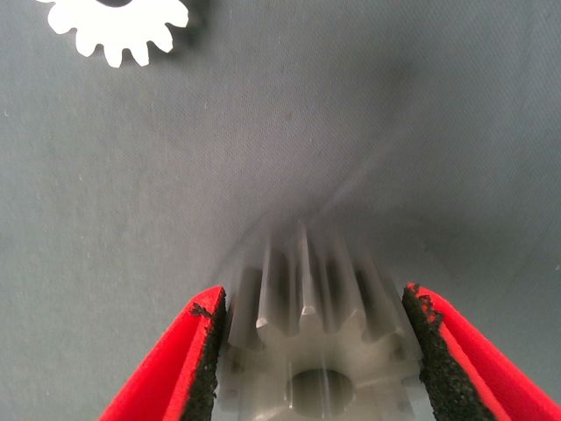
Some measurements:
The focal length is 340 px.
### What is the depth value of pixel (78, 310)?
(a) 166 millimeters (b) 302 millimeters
(a)

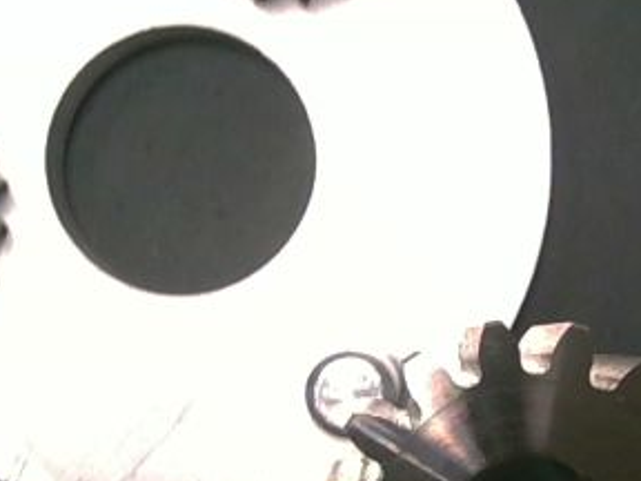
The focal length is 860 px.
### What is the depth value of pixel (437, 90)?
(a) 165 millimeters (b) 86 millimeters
(a)

